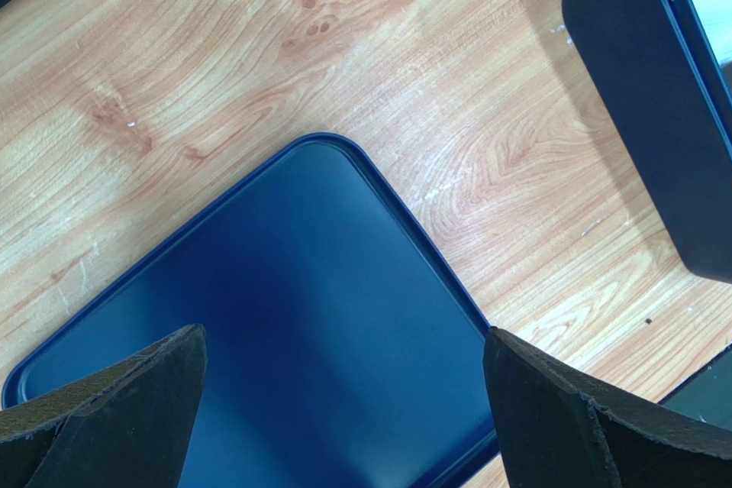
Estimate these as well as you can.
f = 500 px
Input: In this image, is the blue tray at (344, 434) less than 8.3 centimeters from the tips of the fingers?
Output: No
